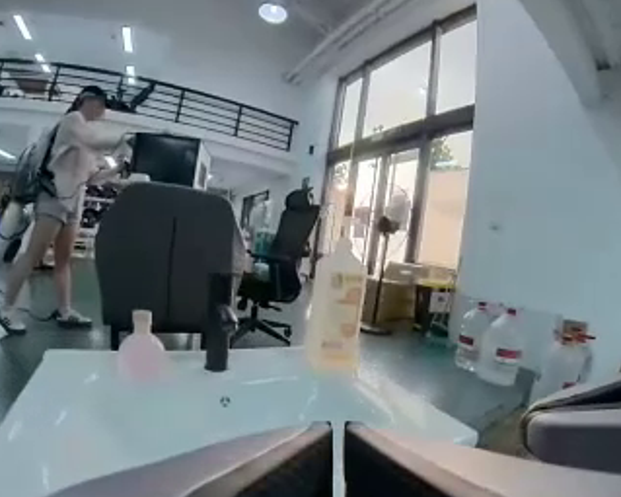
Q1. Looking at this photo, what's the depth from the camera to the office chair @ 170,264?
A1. 80 cm

